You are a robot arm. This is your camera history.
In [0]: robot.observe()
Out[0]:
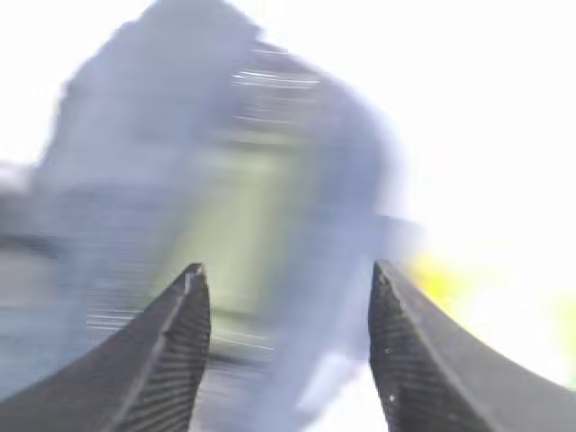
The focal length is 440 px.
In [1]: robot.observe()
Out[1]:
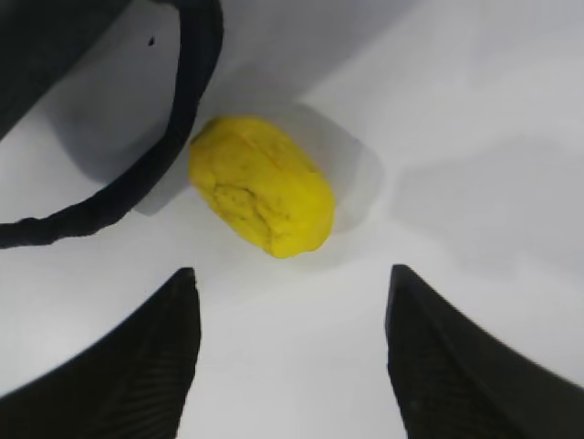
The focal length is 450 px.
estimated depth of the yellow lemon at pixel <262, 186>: 0.200 m.
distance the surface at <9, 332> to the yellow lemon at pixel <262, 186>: 0.175 m.
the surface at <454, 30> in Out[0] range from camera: 0.264 m.
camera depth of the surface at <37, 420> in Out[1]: 0.059 m.
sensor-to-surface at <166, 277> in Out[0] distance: 0.225 m.
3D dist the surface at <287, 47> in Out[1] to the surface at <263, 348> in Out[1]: 0.162 m.
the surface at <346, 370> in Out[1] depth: 0.234 m.
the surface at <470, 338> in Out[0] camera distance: 0.082 m.
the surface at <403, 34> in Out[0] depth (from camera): 0.288 m.
